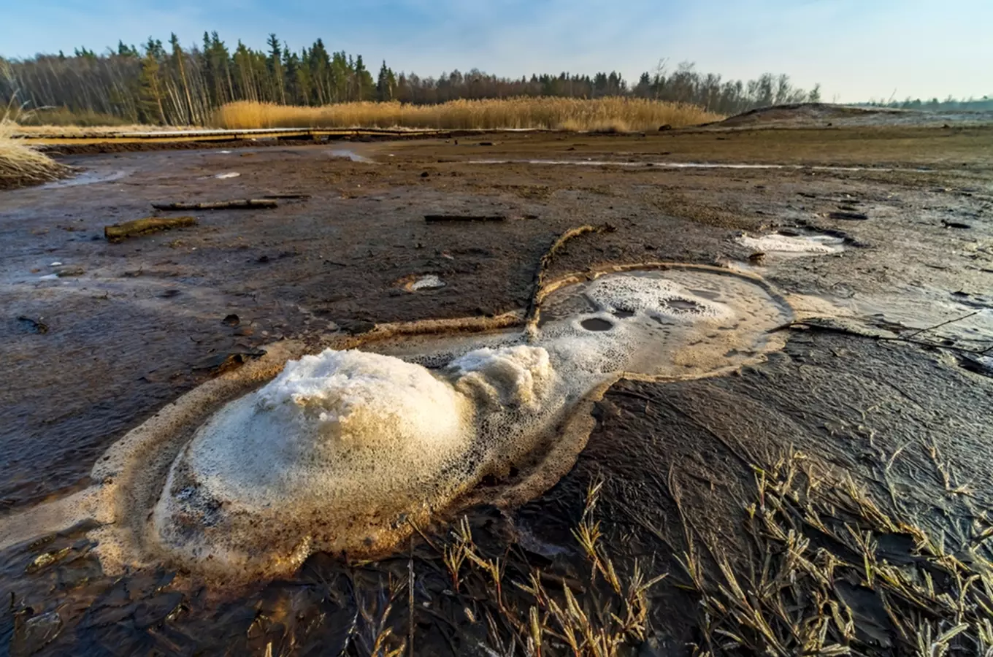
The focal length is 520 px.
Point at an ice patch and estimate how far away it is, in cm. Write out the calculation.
Pixel: (792, 243)
Edges: (735, 240), (841, 245)
Size in pixels = sqrt((841 - 735)^2 + (245 - 240)^2) = 106 px
Physical size: about 68.4 cm
Depth = focal length * physical size / size in pixels = 520 * 68.4 / 106 = 335.5 cm
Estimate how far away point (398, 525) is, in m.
1.697
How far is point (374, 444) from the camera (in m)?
1.830
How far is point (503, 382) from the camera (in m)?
2.082
